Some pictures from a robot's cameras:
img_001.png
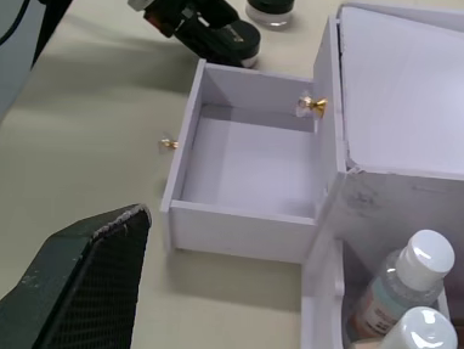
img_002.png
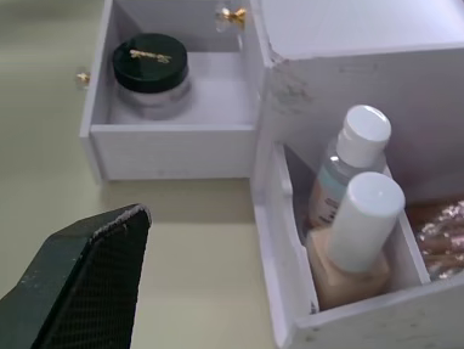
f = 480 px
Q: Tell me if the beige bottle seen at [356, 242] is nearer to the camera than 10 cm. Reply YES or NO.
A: NO
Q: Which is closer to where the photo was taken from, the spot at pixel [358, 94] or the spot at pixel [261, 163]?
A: The spot at pixel [358, 94], it seems.
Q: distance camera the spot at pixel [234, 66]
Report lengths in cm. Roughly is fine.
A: Maybe 39 cm.
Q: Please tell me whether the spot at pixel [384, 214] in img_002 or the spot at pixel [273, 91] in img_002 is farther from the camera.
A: The spot at pixel [273, 91] in img_002 is the farther one.
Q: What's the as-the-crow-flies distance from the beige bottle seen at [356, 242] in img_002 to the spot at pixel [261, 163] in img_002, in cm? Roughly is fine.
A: Straight line: 11 cm.
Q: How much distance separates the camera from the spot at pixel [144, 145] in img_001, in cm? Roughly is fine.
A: It's about 38 cm away.
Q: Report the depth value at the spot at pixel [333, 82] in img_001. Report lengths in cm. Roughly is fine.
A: The spot at pixel [333, 82] in img_001 sits about 29 cm away.
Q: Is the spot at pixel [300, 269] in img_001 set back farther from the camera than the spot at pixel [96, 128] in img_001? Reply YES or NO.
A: NO
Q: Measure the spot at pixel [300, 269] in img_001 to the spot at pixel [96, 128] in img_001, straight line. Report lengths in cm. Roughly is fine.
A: Approximately 20 cm.
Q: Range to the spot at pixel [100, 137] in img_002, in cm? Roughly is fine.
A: Looks like 29 cm.
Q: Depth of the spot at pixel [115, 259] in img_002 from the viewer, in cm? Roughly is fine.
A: Close to 8 cm.
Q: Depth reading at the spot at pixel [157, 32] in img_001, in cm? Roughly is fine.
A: About 48 cm.
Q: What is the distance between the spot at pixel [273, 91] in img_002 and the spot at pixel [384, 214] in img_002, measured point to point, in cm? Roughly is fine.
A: They're about 10 cm apart.
